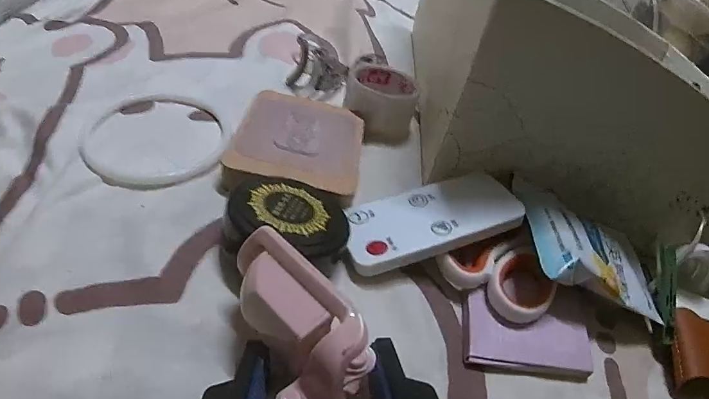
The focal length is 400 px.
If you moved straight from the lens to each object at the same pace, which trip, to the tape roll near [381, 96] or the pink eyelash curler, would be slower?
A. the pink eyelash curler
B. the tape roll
B.
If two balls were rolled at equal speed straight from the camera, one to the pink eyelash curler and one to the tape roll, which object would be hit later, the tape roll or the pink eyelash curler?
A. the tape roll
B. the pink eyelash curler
A.
